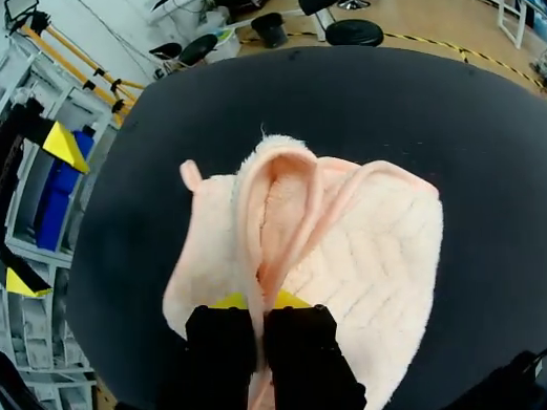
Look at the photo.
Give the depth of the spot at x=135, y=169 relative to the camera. 13.2in
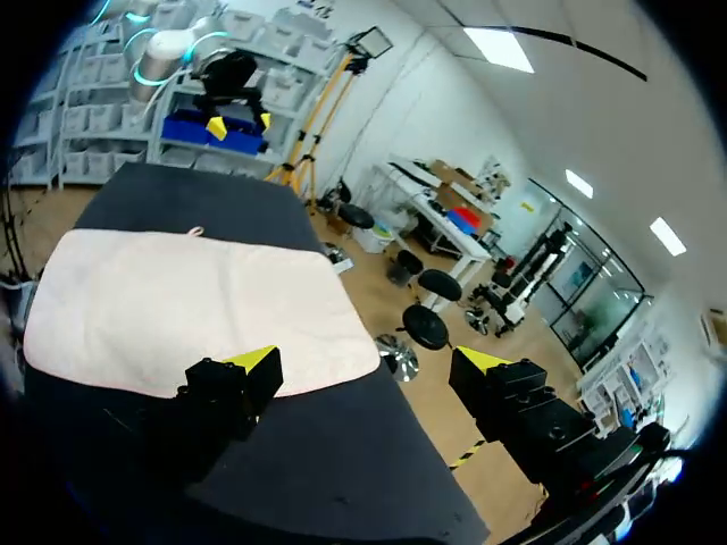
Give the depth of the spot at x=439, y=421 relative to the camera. 45.0in
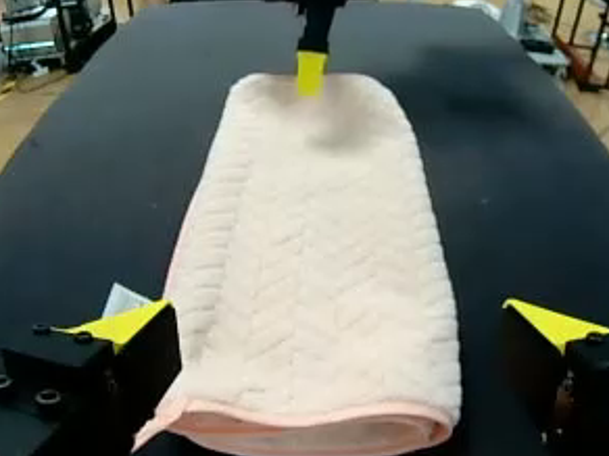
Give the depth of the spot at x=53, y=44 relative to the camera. 76.7in
